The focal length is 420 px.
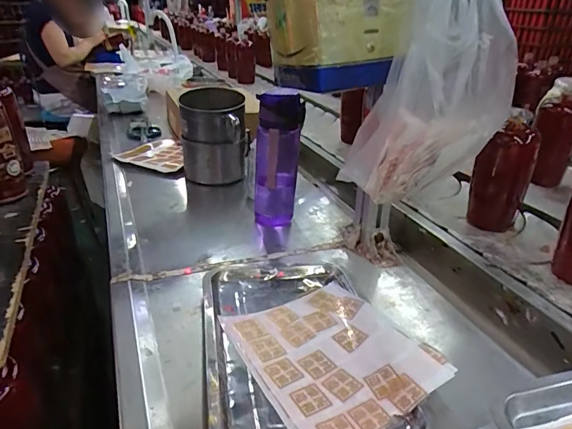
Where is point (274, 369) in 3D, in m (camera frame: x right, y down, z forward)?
(-0.012, 0.164, 0.448)

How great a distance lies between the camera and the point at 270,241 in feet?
2.329

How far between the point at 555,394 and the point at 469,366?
0.107 meters

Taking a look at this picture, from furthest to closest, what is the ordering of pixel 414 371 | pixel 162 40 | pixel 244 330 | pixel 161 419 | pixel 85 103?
pixel 162 40
pixel 85 103
pixel 244 330
pixel 414 371
pixel 161 419

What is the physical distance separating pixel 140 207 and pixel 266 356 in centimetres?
43.9

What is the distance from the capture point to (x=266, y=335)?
0.491 metres

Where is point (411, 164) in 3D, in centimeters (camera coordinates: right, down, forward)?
(14.2, -5.6, 48.1)

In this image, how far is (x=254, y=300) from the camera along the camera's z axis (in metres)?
0.550

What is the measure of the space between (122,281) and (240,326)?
180 mm

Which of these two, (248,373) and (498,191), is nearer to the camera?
(248,373)

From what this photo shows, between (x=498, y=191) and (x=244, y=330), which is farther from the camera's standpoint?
(x=498, y=191)

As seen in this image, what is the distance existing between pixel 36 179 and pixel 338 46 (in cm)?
61.7

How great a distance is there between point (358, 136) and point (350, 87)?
0.057 meters

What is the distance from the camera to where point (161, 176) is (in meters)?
0.909

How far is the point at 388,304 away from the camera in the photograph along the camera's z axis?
0.562m

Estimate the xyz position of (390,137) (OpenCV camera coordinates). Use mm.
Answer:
(122, -90, 497)

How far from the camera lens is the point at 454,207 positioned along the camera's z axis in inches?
32.18

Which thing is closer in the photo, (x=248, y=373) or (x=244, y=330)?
(x=248, y=373)

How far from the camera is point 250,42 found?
5.112 ft

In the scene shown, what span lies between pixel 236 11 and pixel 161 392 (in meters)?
2.628

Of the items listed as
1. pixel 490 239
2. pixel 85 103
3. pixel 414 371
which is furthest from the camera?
pixel 85 103

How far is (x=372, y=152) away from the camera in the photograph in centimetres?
49.9

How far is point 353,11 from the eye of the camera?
0.461m
